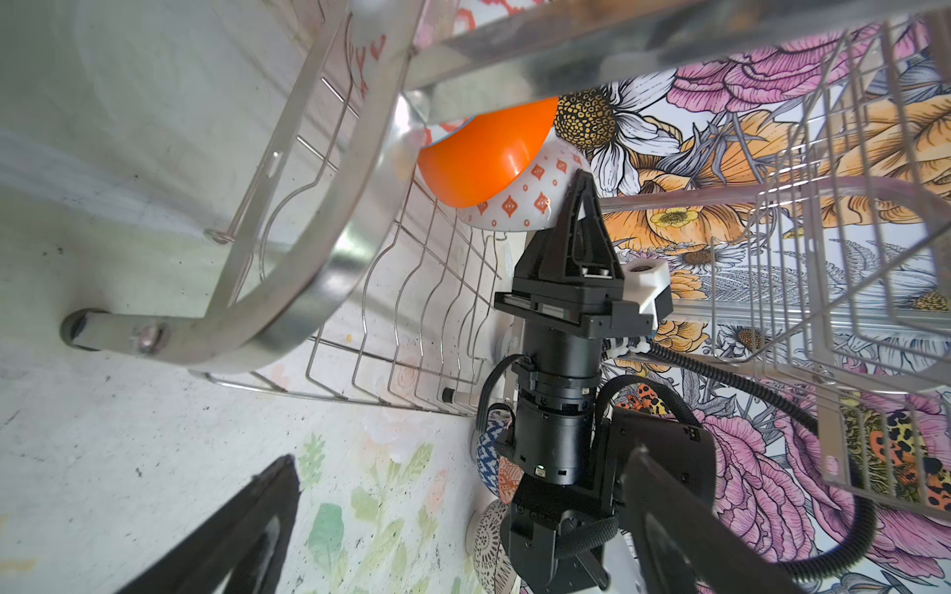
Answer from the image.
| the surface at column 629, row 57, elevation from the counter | 7.8 inches. |
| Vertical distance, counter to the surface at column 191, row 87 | 0.0 inches. |
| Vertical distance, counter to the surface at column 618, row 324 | 7.4 inches. |
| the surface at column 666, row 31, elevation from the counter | 8.0 inches. |
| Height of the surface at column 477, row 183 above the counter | 4.1 inches. |
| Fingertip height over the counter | 6.3 inches. |
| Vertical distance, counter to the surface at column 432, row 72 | 6.3 inches. |
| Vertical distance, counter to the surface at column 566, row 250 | 6.2 inches. |
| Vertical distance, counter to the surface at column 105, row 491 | 0.0 inches. |
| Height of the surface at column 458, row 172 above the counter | 3.7 inches. |
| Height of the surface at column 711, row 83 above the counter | 10.2 inches. |
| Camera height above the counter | 8.0 inches. |
